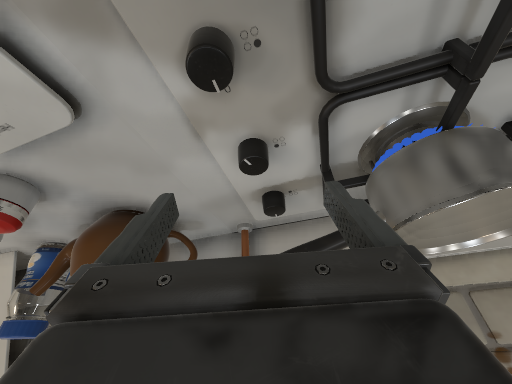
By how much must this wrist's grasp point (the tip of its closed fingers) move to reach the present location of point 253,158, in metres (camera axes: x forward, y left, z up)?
(0.067, -0.002, 0.041)

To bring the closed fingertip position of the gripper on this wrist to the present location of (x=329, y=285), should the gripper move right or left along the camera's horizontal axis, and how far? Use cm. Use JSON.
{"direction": "right", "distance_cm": 2.6}

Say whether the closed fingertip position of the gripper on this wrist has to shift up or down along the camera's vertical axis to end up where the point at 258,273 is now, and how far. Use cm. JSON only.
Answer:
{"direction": "down", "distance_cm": 2.1}

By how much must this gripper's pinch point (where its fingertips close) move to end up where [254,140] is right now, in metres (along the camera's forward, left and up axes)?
(0.076, -0.003, 0.062)

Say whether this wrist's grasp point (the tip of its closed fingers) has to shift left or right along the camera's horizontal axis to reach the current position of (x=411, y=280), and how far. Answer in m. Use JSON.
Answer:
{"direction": "right", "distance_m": 0.049}

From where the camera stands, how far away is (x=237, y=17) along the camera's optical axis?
15.3 cm

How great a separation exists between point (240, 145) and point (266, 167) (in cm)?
3.8

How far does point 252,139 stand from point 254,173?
0.038 metres

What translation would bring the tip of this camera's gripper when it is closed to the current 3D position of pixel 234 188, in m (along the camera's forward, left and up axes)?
(0.167, 0.028, 0.010)

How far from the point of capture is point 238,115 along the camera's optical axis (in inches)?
8.60

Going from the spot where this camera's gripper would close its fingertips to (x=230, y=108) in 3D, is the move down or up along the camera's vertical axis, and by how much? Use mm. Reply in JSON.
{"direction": "up", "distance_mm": 86}

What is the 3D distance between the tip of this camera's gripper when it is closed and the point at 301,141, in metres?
0.123

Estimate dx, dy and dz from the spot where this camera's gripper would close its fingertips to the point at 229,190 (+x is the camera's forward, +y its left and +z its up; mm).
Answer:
(171, 36, 7)

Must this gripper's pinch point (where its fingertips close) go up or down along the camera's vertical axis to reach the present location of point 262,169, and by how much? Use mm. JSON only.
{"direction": "up", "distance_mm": 31}

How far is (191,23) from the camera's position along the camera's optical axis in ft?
0.506

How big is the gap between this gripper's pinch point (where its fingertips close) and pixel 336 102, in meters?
0.118

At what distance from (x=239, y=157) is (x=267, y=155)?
0.102ft

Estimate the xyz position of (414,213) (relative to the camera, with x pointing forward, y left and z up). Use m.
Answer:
(0.183, -0.134, -0.018)

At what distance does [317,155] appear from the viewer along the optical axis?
0.272 metres

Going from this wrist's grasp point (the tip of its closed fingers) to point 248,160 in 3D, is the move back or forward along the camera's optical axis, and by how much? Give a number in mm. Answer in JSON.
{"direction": "forward", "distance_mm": 69}
